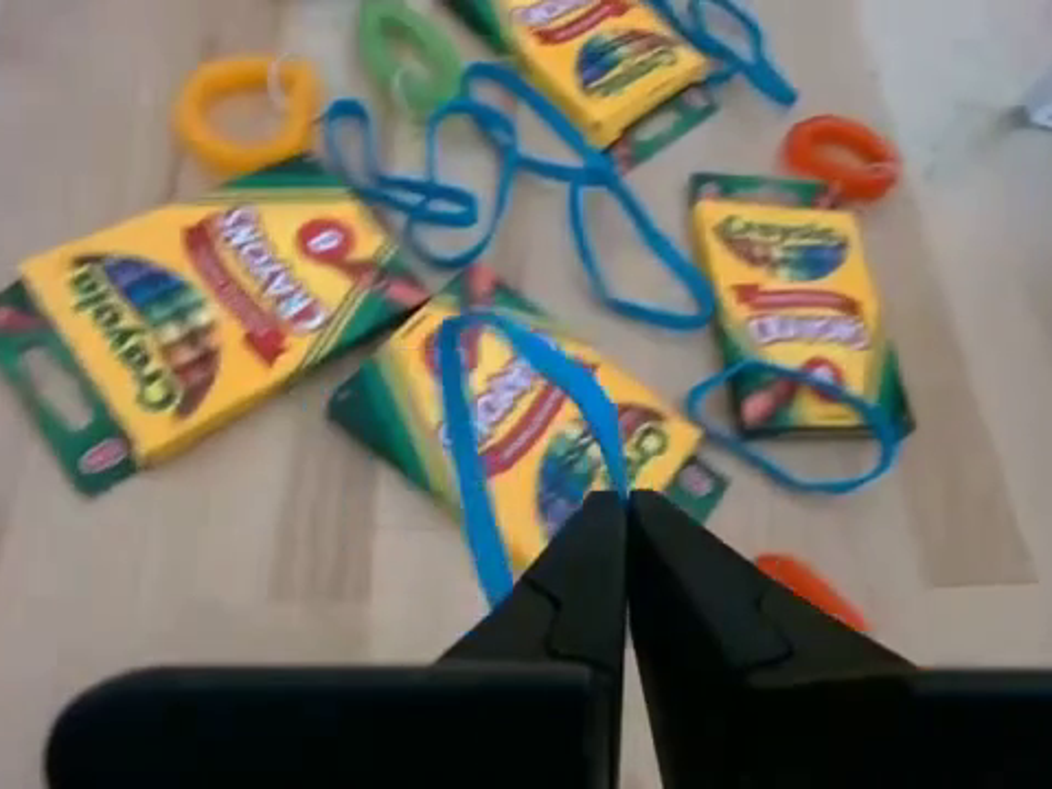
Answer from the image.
Q: For someone standing in front of the camera and facing it, is the yellow-and-green crayon box at pixel [779, 248] to their left or right?
A: left
Q: To tow the yellow crayon box at pixel [189, 305] toward the nearer side edge of the picture, do you pull it right?
A: no
